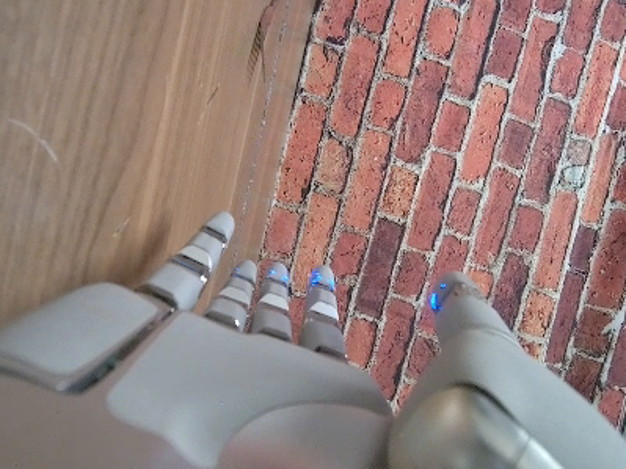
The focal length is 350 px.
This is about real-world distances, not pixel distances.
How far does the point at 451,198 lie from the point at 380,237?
15.9cm

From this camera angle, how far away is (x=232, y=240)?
38.6 centimetres

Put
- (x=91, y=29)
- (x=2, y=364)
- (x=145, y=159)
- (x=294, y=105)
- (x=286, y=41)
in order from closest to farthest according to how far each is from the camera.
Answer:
(x=2, y=364) → (x=91, y=29) → (x=145, y=159) → (x=286, y=41) → (x=294, y=105)

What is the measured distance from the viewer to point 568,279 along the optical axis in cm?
73.8

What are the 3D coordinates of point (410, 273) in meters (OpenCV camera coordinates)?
(0.195, 0.074, 0.703)

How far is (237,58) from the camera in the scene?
26.2cm

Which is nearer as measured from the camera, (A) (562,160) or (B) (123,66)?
(B) (123,66)

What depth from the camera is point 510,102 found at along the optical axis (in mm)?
714

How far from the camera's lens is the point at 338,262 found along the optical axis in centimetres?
69.3

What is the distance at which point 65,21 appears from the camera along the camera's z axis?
0.307 feet

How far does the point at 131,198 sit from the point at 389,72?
653 mm

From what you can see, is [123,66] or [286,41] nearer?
[123,66]

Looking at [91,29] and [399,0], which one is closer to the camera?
[91,29]

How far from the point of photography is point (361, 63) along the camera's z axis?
0.692 metres

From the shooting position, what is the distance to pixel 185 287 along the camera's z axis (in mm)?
108

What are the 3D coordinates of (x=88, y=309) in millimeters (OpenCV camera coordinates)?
(-45, 14, 68)

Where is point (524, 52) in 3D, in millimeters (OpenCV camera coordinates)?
(419, -331, 716)

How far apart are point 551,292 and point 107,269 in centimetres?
82.8

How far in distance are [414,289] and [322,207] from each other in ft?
0.792

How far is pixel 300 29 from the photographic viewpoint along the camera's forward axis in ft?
1.876

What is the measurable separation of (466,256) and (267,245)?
40.2 centimetres

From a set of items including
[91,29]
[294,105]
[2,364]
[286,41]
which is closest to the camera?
[2,364]

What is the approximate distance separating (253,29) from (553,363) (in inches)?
32.53
